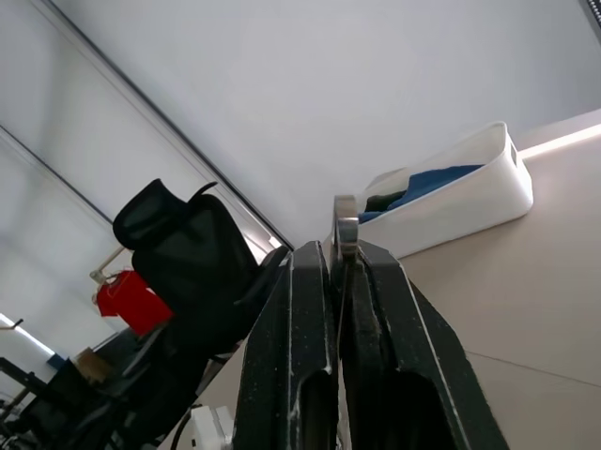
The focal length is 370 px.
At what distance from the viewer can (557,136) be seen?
503 millimetres

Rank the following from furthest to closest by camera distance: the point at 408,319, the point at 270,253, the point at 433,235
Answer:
1. the point at 270,253
2. the point at 433,235
3. the point at 408,319

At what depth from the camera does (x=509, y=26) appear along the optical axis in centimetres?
80.1

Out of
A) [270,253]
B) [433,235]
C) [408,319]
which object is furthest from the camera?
[270,253]

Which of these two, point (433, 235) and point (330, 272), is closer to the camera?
point (330, 272)

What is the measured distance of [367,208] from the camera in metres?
0.564

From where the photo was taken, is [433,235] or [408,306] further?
[433,235]

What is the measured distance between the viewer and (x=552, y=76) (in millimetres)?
824

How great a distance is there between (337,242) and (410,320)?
0.79 inches

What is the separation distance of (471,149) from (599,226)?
0.175 m

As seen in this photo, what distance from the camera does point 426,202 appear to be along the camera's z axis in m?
0.449

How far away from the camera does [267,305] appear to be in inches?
2.83

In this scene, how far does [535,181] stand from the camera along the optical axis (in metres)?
0.468

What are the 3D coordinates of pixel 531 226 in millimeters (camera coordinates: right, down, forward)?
(267, 2, 415)

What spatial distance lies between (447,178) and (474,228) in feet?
0.236

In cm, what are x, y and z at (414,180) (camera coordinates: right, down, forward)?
(16.9, -6.3, 52.7)

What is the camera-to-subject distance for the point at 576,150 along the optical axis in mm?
456

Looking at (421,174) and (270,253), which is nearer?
(421,174)

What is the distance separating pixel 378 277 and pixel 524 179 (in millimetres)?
446

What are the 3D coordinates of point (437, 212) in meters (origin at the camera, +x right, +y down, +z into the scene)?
(0.175, -0.015, 0.457)

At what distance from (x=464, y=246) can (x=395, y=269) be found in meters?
0.442

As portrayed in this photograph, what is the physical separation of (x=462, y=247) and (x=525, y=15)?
0.633 meters

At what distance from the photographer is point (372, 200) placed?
567 mm
